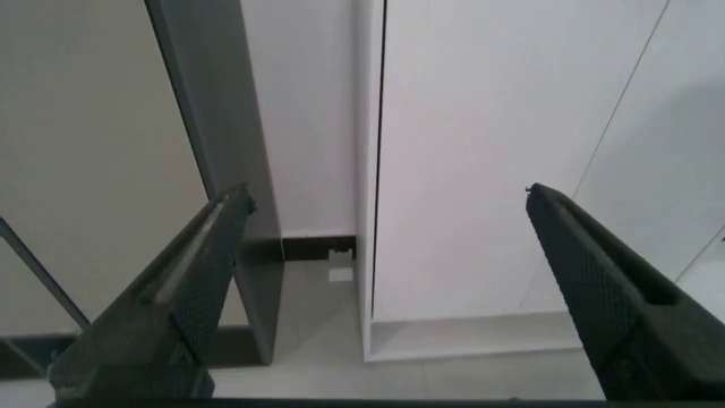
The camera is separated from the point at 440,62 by 14 inches.
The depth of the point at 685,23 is 13 inches.
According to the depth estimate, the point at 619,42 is 14 inches from the camera.
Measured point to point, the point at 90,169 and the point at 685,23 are 24 inches apart.
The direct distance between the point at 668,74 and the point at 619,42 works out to 3 inches.
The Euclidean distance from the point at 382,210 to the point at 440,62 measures 7 inches.
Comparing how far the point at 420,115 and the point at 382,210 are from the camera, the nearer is the point at 420,115.
